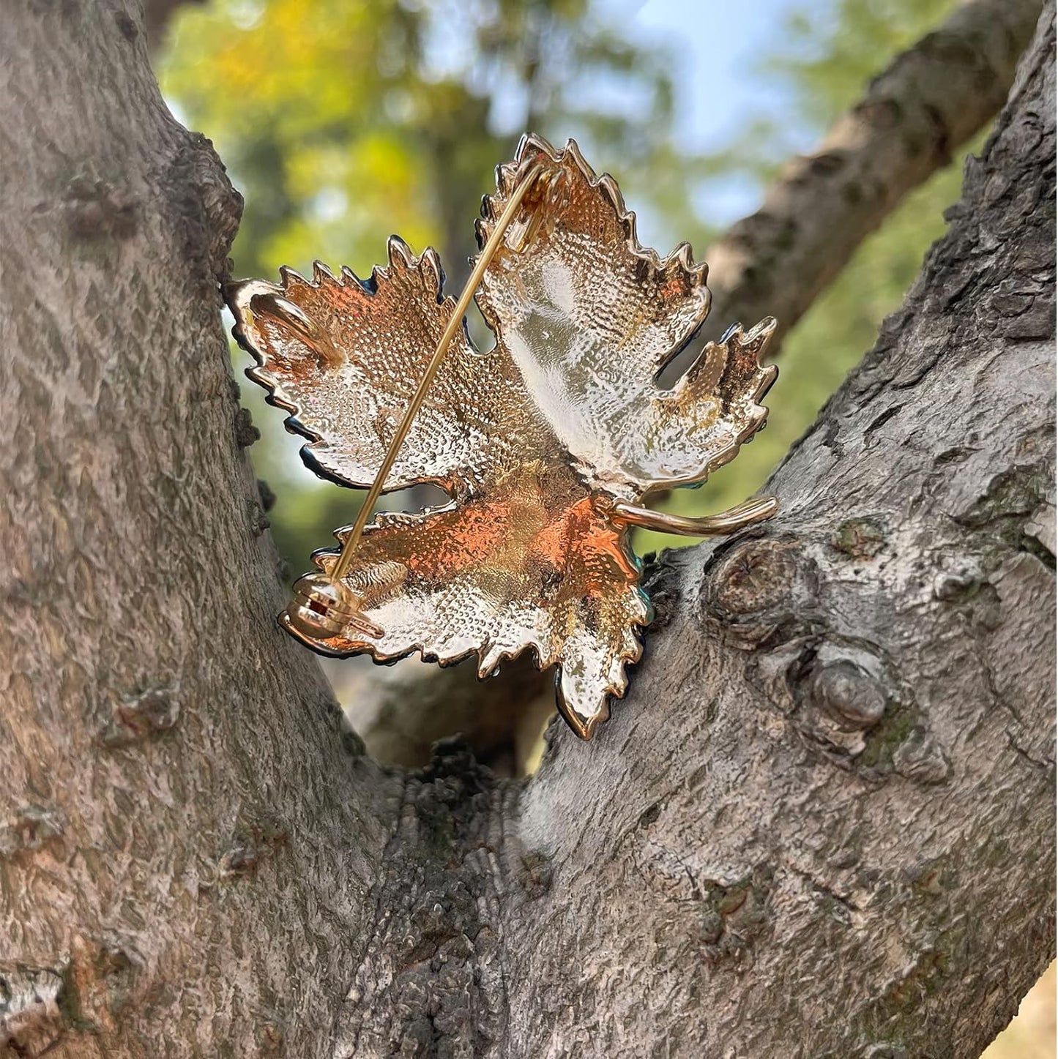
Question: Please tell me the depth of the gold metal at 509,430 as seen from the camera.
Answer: 0.159 m.

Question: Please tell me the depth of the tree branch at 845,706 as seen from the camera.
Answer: 0.133 m.

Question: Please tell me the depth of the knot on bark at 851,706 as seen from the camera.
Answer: 0.133 m.

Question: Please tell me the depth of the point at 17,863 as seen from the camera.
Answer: 0.131 m.

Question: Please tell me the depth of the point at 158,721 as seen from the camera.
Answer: 0.134 m.

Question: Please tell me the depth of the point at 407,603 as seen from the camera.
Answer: 0.157 m.

